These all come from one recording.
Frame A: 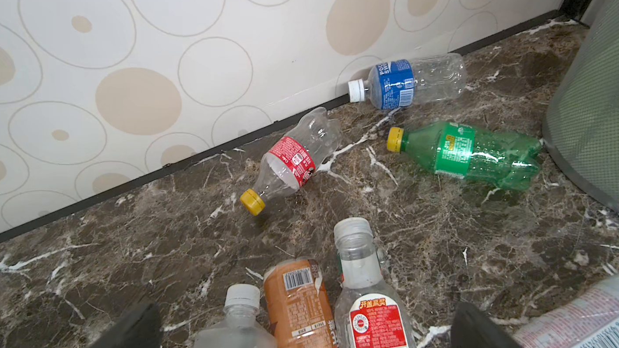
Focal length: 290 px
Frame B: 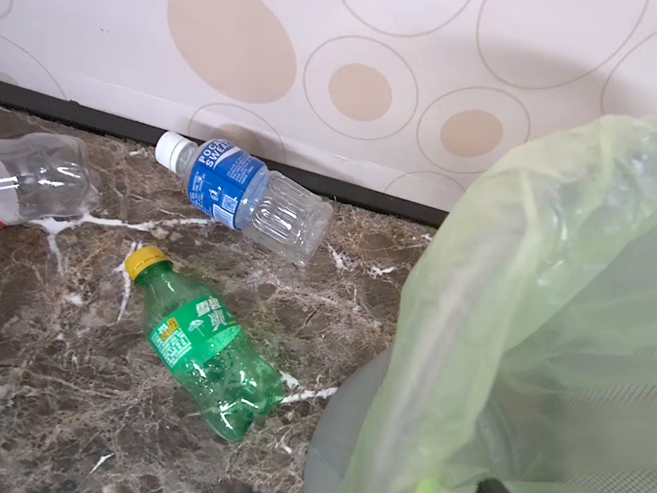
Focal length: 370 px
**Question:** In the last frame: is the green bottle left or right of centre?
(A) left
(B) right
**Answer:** A

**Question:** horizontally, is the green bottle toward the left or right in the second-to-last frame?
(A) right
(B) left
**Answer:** A

